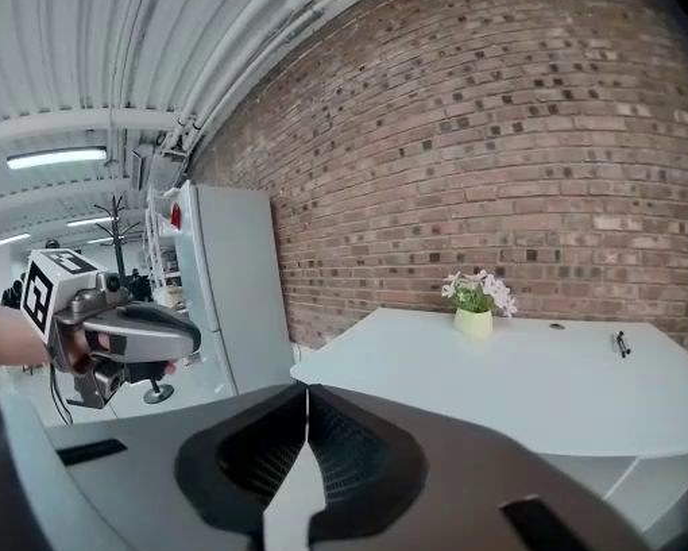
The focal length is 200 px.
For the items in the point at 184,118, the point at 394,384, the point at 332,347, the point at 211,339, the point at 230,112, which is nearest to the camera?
the point at 394,384

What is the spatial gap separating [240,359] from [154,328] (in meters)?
1.224

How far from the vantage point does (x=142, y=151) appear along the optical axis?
66.94 inches

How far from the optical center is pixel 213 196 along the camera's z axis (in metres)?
0.999

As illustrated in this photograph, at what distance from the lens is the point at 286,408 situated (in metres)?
0.085

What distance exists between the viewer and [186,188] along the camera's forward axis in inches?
34.49

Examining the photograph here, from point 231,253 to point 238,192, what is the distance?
39.6cm

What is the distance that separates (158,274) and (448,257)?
11.226 ft

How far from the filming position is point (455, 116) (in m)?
0.699

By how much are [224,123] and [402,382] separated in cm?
264.1

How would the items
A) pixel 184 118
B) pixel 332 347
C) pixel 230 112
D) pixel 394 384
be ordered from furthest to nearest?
pixel 230 112, pixel 184 118, pixel 332 347, pixel 394 384

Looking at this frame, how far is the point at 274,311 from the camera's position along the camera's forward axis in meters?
1.379

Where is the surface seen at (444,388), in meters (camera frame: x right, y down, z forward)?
(0.238, 0.253, 0.419)

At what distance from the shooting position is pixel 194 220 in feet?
2.989

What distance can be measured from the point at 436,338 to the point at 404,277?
14.84 inches

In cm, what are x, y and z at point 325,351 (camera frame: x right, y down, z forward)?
(-5.5, 24.7, 63.4)

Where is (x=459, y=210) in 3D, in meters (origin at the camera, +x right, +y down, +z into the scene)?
(0.475, -0.266, 0.786)

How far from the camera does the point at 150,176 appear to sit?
85.47 inches

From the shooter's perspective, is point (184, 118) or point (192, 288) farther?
point (184, 118)

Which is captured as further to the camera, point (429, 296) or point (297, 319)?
point (297, 319)

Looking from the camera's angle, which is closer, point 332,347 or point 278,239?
point 332,347

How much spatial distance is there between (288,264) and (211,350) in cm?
79.7

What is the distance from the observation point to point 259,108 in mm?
1330
